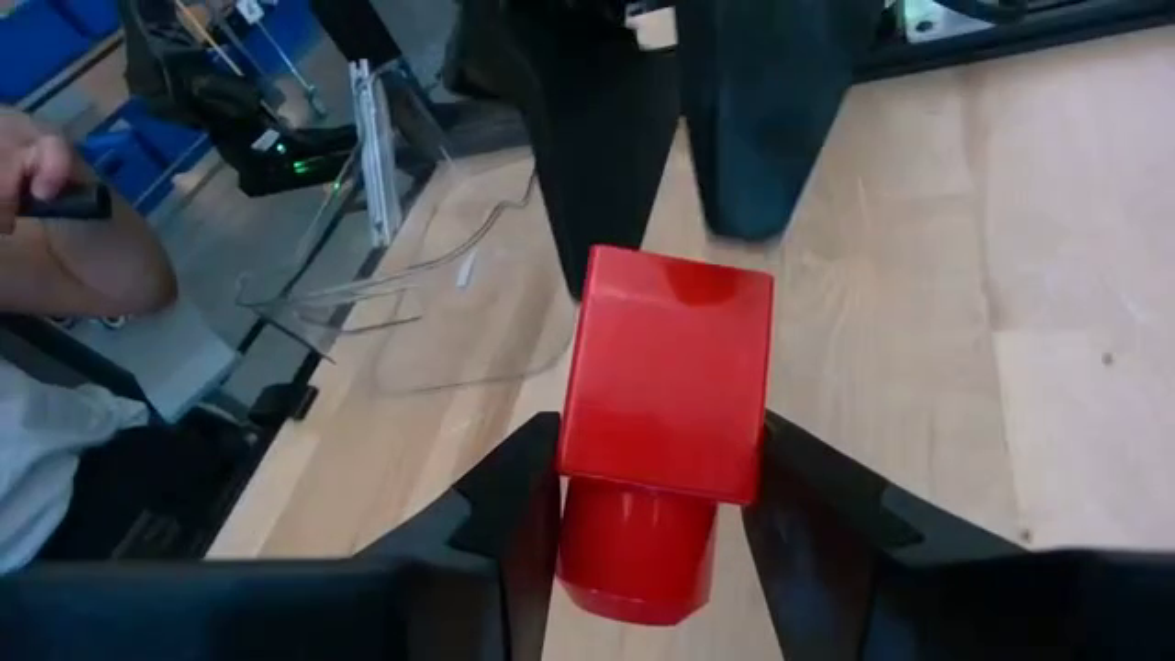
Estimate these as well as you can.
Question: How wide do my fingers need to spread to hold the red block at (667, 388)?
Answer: 3.0 cm

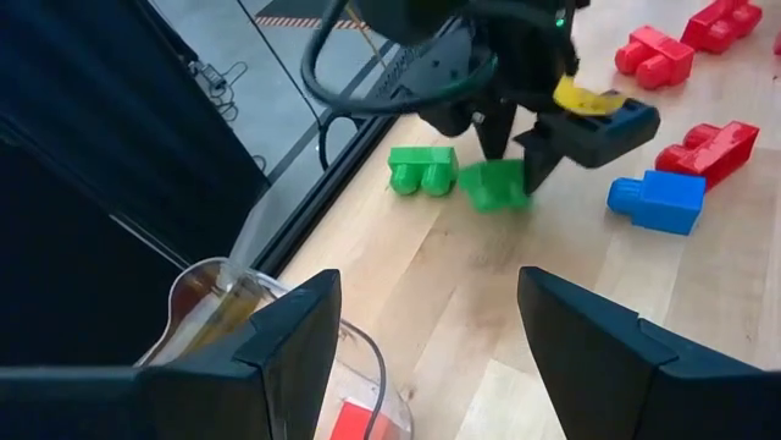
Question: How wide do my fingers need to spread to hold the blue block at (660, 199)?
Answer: 4.2 cm

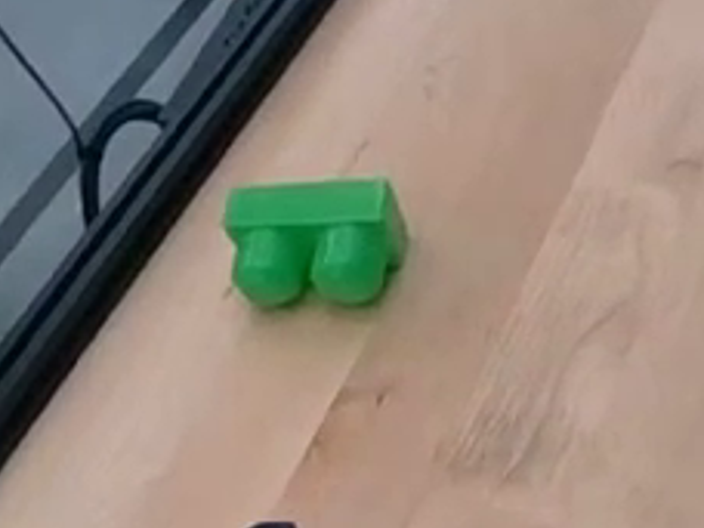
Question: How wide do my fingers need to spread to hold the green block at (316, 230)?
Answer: 4.1 cm

